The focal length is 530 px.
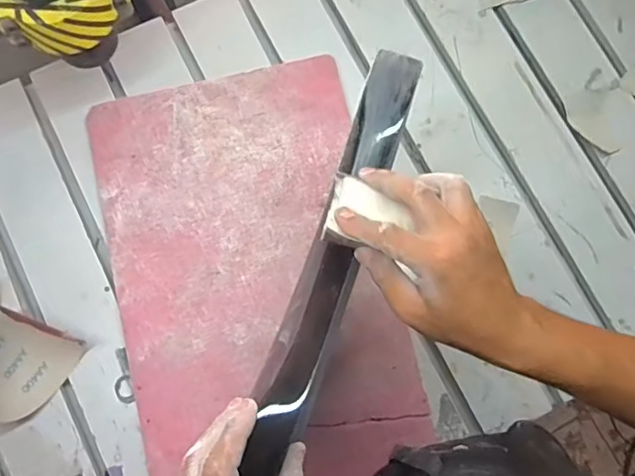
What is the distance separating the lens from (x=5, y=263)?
664 millimetres

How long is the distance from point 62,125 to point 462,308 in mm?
591

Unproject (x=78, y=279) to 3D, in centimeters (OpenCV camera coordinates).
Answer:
(-30.0, 5.4, 66.4)

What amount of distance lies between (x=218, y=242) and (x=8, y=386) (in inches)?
11.74

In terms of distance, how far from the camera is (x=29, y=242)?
0.68 m

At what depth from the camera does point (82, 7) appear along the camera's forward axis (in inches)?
18.76

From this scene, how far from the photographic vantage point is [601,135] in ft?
2.33

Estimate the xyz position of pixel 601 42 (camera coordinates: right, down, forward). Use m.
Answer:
(0.390, -0.266, 0.752)

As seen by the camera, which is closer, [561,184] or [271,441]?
[271,441]

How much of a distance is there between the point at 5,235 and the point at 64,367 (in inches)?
7.38

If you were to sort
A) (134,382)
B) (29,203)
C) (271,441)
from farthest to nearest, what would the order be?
(29,203) → (134,382) → (271,441)

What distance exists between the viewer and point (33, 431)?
0.61m

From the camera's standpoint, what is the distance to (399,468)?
532 mm

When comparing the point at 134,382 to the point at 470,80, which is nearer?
the point at 134,382

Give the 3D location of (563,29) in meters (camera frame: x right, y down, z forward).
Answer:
(0.337, -0.284, 0.752)

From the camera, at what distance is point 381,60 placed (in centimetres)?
45.5

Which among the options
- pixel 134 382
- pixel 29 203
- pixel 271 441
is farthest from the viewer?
pixel 29 203

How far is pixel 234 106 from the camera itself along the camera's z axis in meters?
0.71

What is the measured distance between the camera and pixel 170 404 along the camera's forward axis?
2.008ft

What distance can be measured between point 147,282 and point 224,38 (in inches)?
13.83

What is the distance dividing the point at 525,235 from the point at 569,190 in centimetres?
8.4

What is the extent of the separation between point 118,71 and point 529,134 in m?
0.56

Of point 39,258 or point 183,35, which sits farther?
point 183,35
